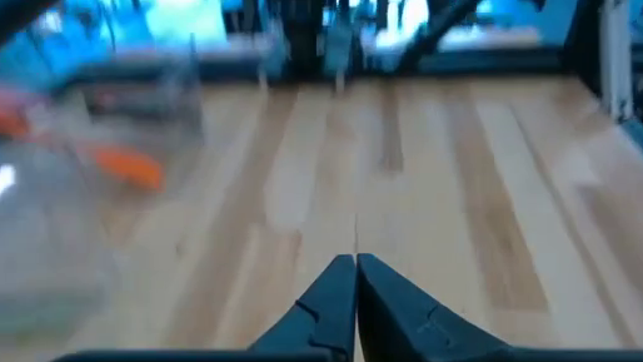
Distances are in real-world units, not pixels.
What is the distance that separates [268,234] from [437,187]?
0.16 meters

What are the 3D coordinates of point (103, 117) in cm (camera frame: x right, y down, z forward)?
(-22.9, -6.7, 42.5)

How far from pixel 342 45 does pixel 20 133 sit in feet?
1.29

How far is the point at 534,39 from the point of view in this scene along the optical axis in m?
0.60

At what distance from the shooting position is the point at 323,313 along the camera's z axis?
70mm

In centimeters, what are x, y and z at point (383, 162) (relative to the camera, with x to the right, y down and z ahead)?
(6.3, -1.9, 41.3)

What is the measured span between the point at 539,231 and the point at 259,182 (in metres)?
0.25

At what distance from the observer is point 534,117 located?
0.46 m

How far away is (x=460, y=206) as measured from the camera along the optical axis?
35.4 centimetres

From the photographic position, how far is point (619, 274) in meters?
0.28

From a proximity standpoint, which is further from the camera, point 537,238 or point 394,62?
point 394,62

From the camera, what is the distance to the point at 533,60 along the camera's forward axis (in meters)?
0.54

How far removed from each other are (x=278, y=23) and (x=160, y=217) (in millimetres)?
306

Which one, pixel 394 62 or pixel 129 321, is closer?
pixel 129 321

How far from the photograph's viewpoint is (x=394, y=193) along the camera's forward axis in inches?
14.65

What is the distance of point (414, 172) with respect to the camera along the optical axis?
396 millimetres

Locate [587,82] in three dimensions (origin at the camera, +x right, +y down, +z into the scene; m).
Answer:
(0.336, -0.125, 0.517)

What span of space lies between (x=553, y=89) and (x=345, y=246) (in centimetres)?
36.9

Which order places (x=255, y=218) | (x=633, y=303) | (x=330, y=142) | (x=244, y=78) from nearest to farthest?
(x=633, y=303) < (x=255, y=218) < (x=330, y=142) < (x=244, y=78)

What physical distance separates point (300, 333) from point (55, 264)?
345 mm

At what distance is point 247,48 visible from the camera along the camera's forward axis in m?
0.66

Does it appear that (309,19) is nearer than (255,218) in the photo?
No

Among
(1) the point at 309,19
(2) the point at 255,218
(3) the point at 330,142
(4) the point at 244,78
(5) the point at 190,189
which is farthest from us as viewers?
(4) the point at 244,78
